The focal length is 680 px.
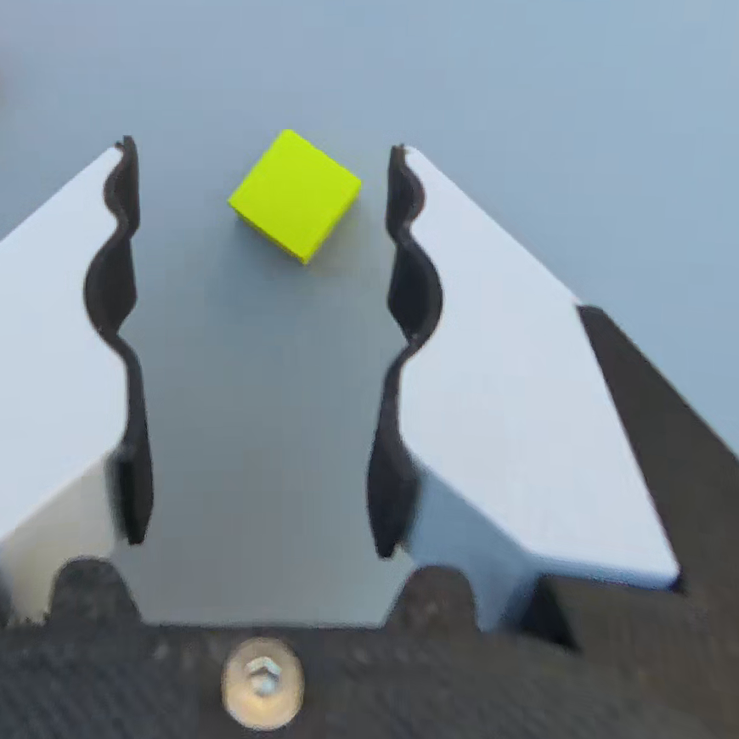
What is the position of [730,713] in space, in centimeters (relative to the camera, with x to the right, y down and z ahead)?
(2.6, 2.4, 6.4)

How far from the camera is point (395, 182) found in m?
0.12

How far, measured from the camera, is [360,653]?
59mm

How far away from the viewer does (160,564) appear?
0.20 meters

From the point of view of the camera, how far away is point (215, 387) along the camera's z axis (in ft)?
0.66

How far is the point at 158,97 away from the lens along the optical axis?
0.19 metres

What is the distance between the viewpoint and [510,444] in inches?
3.11

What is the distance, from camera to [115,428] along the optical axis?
7.3 centimetres

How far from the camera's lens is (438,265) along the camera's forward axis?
9.9cm

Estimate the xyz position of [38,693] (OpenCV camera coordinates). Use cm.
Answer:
(-2.5, 2.2, 5.3)

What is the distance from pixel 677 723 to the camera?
5.9 centimetres
